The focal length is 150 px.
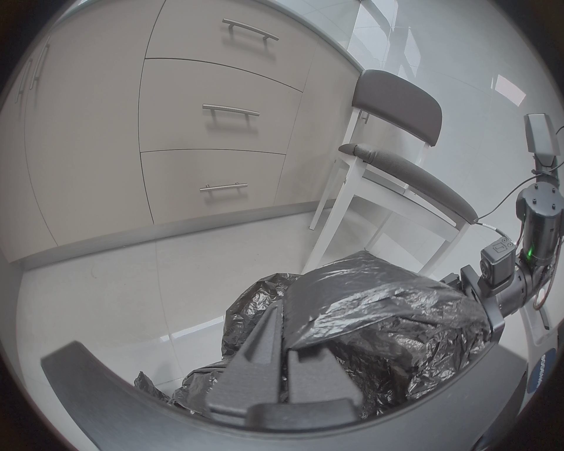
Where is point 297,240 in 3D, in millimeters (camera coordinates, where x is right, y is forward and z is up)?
(70, 689, -64)

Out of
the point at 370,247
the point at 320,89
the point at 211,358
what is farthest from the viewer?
the point at 370,247

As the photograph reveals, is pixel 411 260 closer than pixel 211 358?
No

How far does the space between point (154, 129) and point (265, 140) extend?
0.313 meters

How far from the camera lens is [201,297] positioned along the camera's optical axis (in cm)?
37.4

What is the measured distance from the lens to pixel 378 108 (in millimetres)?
422

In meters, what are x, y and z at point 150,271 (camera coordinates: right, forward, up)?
(-0.412, 0.374, -0.142)

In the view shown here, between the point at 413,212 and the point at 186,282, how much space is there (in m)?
0.617

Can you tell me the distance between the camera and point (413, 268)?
2.461ft

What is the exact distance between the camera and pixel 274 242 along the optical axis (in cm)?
63.9

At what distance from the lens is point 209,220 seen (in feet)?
1.879

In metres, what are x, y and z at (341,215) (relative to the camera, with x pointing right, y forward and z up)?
(0.130, 0.320, 0.023)

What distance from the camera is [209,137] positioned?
0.346m

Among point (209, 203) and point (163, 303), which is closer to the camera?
point (163, 303)

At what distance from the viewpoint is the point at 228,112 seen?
0.328 metres

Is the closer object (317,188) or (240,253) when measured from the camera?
(240,253)

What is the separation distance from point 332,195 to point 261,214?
45.1 centimetres

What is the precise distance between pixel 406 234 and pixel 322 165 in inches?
31.39

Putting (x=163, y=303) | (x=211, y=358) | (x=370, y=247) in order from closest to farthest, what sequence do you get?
1. (x=211, y=358)
2. (x=163, y=303)
3. (x=370, y=247)

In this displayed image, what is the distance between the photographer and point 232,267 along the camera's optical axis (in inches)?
19.12

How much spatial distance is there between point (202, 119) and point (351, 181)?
1.249ft

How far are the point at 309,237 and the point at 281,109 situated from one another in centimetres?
54.9

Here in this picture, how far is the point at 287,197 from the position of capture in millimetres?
674
